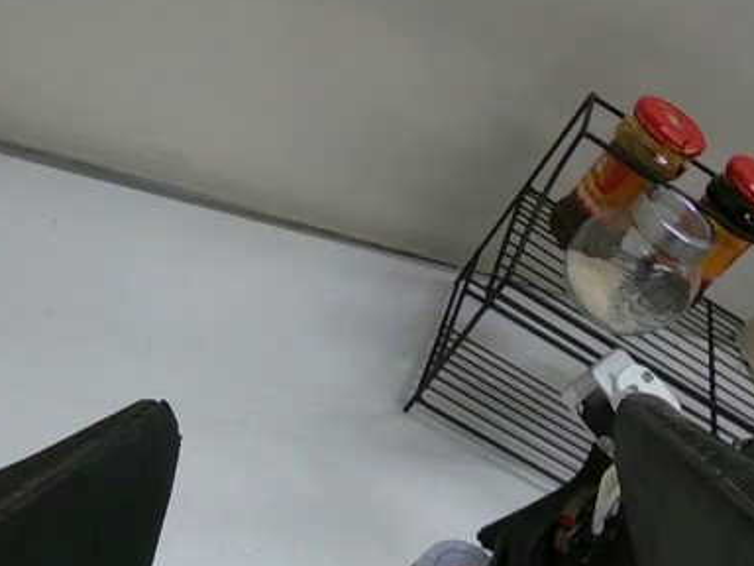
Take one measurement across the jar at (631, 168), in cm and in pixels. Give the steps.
Physical size ≈ 14.3 cm
Edge pixels: (562, 246), (683, 112)
Size in pixels = √((683 - 562)² + (246 - 112)²) = 181 px
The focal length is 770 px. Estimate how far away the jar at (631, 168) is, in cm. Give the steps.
Distance = focal length × physical size / size in pixels = 770 × 14.3 / 181 = 60.8 cm
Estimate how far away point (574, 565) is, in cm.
35.6
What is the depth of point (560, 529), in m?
0.350
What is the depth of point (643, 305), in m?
0.587
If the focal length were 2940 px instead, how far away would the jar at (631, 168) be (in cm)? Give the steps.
Distance = focal length × physical size / size in pixels = 2940 × 14.3 / 181 = 232.3 cm
